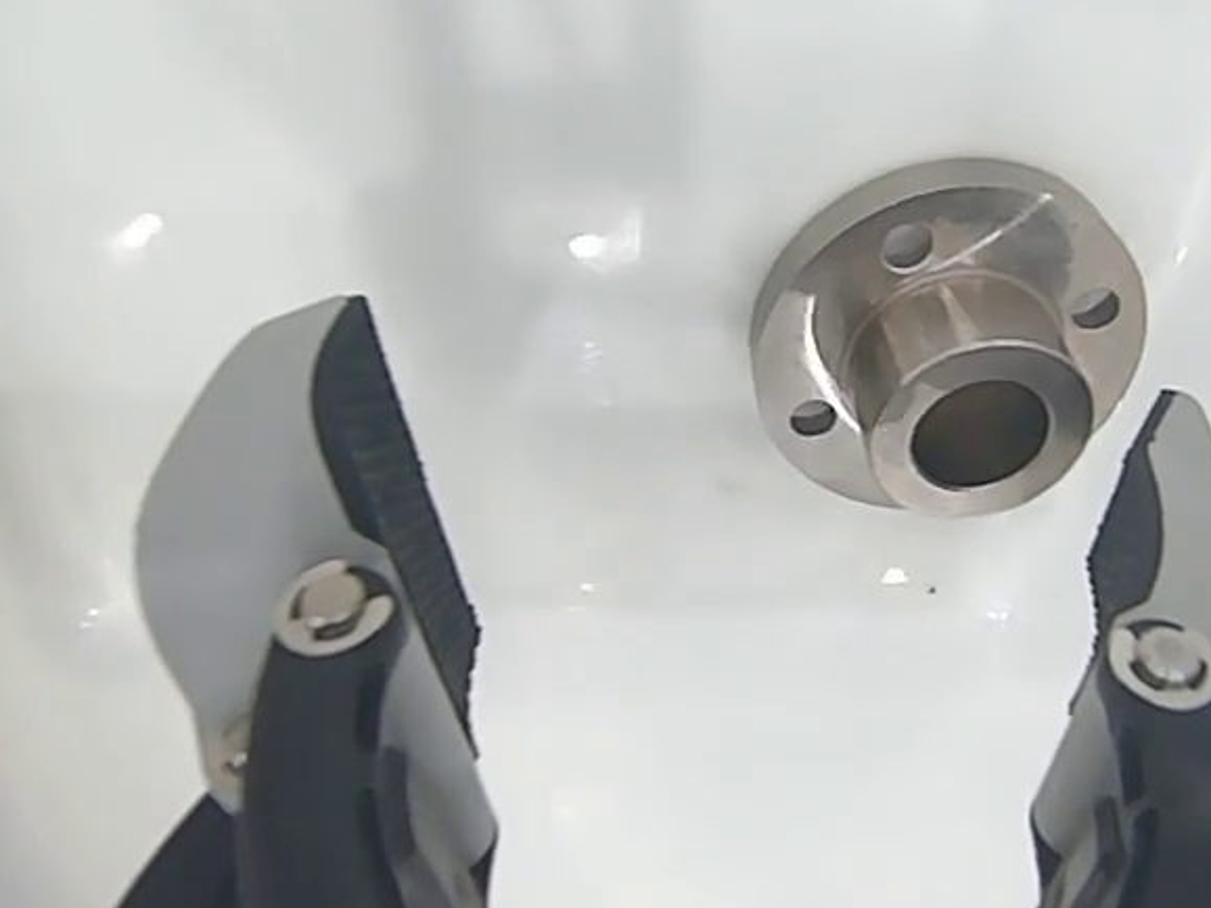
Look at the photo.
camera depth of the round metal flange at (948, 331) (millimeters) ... 132
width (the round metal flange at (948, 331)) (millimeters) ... 58
